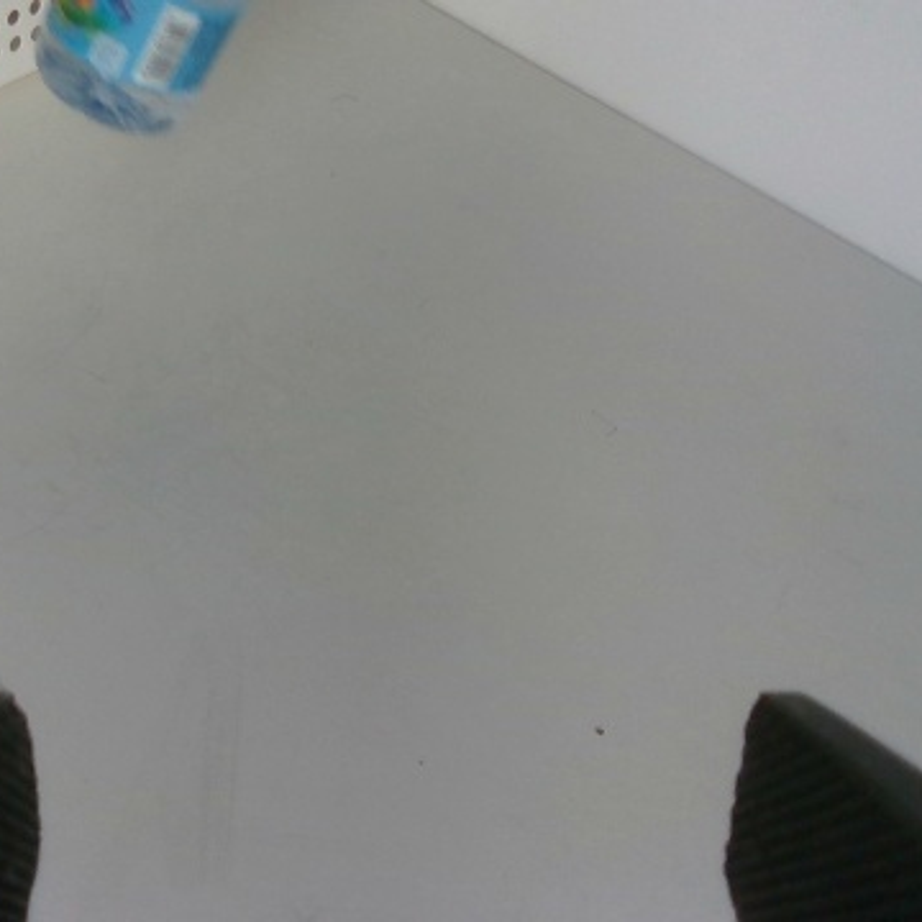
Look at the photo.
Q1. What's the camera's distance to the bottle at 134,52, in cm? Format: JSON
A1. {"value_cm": 40.8}

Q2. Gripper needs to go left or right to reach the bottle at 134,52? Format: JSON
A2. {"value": "left"}

